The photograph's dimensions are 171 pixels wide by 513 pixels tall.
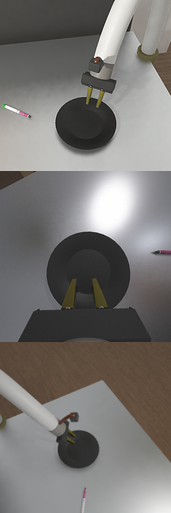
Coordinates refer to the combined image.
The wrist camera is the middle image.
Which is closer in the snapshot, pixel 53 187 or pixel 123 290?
pixel 123 290

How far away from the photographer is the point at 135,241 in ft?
0.863

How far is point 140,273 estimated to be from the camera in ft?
0.812

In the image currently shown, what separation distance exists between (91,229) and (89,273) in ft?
0.399

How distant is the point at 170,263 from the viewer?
0.829 feet

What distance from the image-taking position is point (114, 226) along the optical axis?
10.64 inches

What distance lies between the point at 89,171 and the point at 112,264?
0.299 m

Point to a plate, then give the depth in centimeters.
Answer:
(86, 265), 24.6 centimeters

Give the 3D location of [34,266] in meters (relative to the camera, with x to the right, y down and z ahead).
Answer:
(-0.129, 0.027, 0.247)

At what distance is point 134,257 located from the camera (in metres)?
0.255

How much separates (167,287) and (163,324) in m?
0.087

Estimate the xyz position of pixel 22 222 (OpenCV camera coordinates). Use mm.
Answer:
(-176, -94, 269)

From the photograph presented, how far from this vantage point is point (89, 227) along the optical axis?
0.882 ft

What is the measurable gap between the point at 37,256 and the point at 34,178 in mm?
245

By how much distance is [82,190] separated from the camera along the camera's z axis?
0.290 meters

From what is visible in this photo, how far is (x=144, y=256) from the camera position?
255 millimetres

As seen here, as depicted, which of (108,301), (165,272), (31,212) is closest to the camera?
(108,301)
